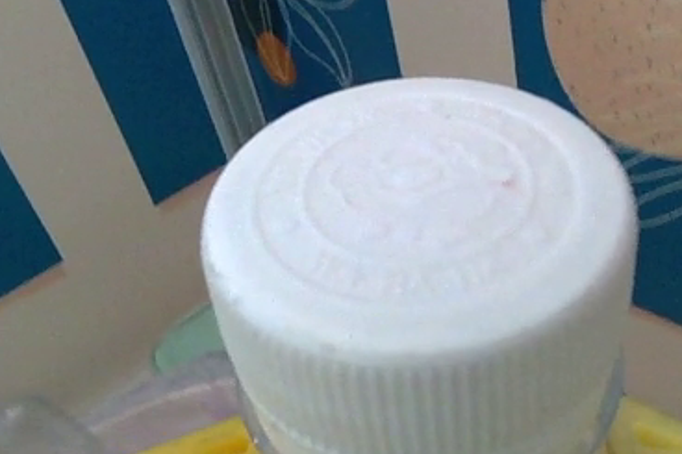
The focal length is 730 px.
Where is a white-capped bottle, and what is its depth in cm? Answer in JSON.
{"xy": [421, 249], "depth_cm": 6.2}
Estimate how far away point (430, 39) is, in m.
0.569
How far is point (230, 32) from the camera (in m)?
0.772
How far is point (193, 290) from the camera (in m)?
0.871
